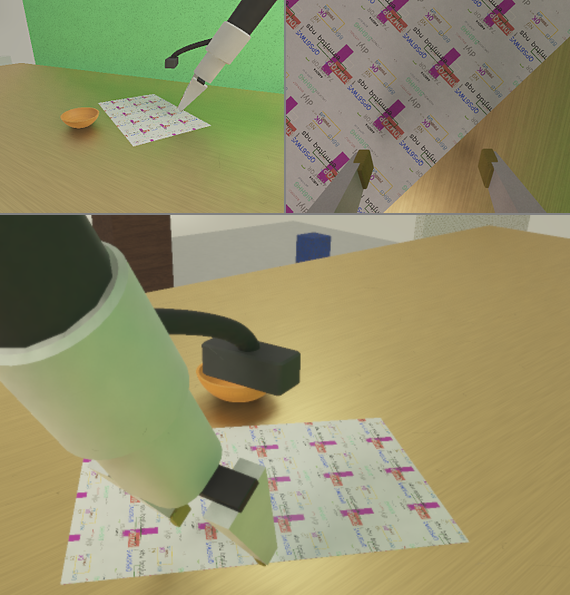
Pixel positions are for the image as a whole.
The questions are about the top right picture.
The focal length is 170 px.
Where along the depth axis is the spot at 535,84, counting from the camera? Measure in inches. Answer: 5.0 inches.
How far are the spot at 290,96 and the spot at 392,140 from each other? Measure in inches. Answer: 3.3 inches.
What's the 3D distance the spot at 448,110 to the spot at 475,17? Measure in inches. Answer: 2.9 inches.
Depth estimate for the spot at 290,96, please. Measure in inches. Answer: 5.0 inches.
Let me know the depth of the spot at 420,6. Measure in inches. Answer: 5.0 inches.
